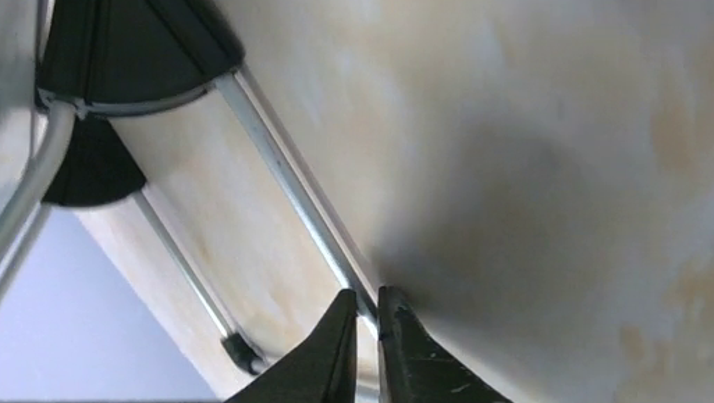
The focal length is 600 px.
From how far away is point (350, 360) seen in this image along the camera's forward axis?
9.5 cm

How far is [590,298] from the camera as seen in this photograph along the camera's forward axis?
0.092 meters

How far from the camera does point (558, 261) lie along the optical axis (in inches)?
3.70

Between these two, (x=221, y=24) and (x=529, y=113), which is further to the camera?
(x=221, y=24)

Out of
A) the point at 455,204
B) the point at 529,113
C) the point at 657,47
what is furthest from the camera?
the point at 455,204

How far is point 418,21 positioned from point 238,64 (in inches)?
2.57

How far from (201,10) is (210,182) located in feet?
0.252

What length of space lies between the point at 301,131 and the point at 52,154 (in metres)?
0.072

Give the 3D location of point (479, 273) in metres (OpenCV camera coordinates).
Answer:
(0.023, 0.014, 0.114)

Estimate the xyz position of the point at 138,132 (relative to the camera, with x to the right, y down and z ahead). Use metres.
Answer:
(-0.087, -0.027, 0.242)

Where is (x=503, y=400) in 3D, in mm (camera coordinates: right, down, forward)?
(18, 25, 73)

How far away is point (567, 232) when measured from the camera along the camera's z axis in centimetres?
9.0

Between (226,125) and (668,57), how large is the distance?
4.98 inches

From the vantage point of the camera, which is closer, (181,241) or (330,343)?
(330,343)

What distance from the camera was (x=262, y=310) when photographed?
244mm

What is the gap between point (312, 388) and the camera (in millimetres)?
83

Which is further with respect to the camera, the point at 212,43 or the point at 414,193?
the point at 212,43

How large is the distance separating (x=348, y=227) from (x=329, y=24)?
5.5 cm

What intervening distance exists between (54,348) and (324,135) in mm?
508

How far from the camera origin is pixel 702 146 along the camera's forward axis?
64 millimetres

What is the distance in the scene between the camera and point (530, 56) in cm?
7.8

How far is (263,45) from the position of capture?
13.4 centimetres

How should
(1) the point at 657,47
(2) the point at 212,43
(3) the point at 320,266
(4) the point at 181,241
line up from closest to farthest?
1. (1) the point at 657,47
2. (2) the point at 212,43
3. (3) the point at 320,266
4. (4) the point at 181,241
